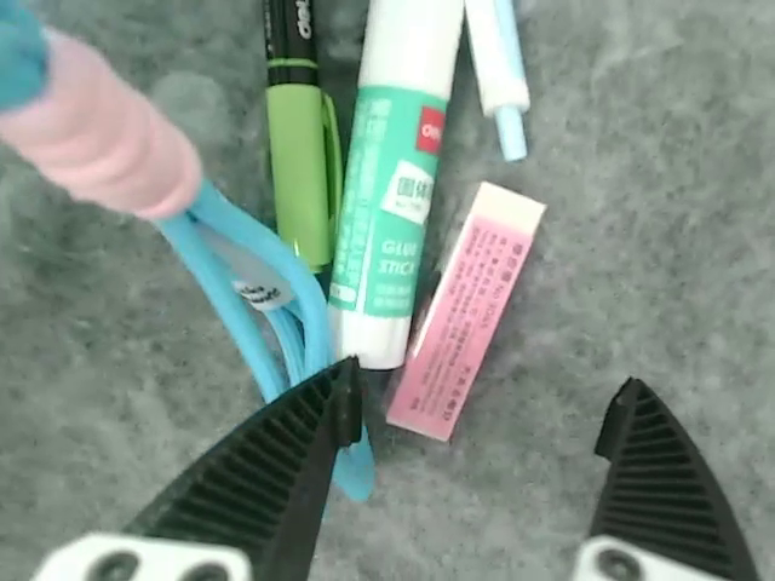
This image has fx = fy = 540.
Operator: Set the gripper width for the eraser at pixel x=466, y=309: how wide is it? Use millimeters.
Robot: The eraser at pixel x=466, y=309: about 17 millimeters.
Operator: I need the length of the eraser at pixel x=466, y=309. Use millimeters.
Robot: Maybe 63 millimeters.
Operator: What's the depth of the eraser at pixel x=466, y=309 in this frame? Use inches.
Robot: Depth: 5 inches.
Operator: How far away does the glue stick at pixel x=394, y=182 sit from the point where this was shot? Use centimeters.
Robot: The camera is 12 centimeters from the glue stick at pixel x=394, y=182.
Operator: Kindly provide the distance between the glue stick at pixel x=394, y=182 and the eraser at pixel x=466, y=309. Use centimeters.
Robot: It's about 4 centimeters.
